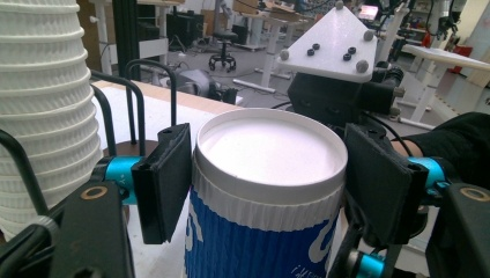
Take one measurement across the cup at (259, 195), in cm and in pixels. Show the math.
Physical span ≈ 5.3 cm
Edges: (192, 189), (339, 203)
Span in the image = √((339 − 192)² + (203 − 189)²) = 148 px
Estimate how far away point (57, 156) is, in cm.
17.1
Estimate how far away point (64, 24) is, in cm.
15.0
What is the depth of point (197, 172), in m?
0.09
